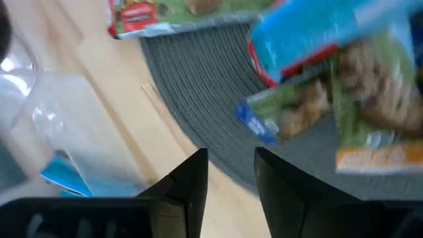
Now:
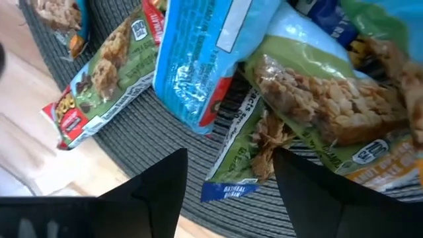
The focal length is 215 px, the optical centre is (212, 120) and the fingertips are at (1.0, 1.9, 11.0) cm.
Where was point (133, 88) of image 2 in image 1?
[221, 19]
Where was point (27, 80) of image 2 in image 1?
out of view
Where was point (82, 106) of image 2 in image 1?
[162, 6]
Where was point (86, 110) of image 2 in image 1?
[161, 12]
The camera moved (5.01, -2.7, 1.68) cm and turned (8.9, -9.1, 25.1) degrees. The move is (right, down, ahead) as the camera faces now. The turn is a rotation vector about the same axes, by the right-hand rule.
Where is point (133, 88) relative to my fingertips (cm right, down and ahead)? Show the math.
In image 1: (221, 19)
Lens distortion: small
Corrected for the turn = (221, 19) rotated by (-8.9, 9.1, -25.1) degrees = (218, 54)
Disparity in x = 218 - 133 = 85 px
Pixels from centre = 218 - 212 = 6 px
Depth = (focal length * move right - pixels from centre * move ahead) / disparity = (215 * 5.01 - 6 * 1.68) / 85 = (1077.15 - 10.08) / 85 = 1067.07 / 85 = 12.6 cm
Right of the camera = (x - centre x) * depth / focal length = (133 - 212) * 12.6 / 215 = -4.6 cm
Down from the camera = (y - centre y) * depth / focal length = (88 - 120) * 12.6 / 215 = -1.9 cm
Offset = (right, down, depth) - fingertips = (-4.6, -1.9, 12.6) - (1.0, 1.9, 11.0) = (-5.6, -3.8, 1.6) cm
Between the fingers? no
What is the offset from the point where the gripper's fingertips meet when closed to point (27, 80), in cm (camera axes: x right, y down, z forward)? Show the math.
In image 1: out of view, so can't triangulate
Depth: about 18.5 cm
Right of the camera: about -16.2 cm
Down from the camera: about -3.5 cm
Offset = (right, down, depth) - fingertips = (-16.2, -3.5, 18.5) - (1.0, 1.9, 11.0) = (-17.2, -5.4, 7.5) cm
Between the fingers? no
